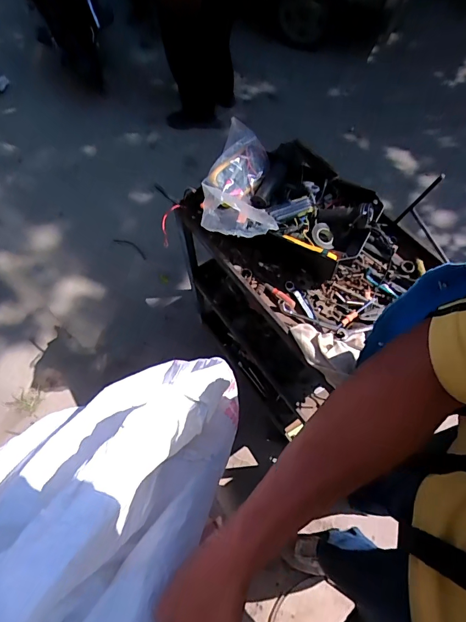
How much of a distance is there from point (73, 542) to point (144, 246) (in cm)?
136.7

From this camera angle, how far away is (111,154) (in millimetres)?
1677

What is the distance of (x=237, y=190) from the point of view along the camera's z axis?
0.78 meters

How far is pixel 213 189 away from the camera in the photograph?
0.74 m

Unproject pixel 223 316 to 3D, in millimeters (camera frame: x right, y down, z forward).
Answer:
(-28, 17, 1105)

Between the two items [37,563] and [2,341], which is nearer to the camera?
[37,563]

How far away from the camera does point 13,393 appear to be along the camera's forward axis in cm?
134.1

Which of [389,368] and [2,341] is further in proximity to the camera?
[2,341]

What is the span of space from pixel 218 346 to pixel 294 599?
784 mm

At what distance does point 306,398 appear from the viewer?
1020mm

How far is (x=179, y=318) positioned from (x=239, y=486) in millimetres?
610

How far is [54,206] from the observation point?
1.62 metres

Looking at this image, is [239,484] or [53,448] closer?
[53,448]

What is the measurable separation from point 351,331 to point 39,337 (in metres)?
1.18

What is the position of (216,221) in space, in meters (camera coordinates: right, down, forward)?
(-0.032, -0.179, 0.764)

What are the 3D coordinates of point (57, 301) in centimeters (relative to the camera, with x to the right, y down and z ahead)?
(-67.8, -3.7, 148.3)

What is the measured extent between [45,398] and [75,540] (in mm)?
1165

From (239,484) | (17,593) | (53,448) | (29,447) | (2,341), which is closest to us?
(17,593)

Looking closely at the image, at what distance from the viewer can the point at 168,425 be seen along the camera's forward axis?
16.57 inches

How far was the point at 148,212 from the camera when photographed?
60.35 inches

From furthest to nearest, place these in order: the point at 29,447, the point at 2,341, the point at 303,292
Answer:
the point at 2,341 → the point at 303,292 → the point at 29,447

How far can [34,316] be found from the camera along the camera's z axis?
1462 mm

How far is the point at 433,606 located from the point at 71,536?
411 millimetres
